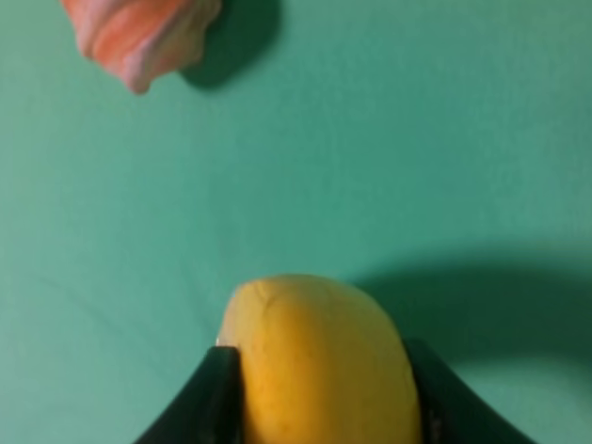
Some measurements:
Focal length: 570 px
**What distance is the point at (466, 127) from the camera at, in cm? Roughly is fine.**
~15 cm

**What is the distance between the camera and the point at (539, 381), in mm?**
~158 mm

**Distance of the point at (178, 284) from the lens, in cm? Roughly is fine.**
~25 cm

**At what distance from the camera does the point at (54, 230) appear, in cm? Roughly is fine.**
~30 cm

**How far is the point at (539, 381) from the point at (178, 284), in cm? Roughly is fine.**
~15 cm

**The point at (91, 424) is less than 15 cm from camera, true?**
no

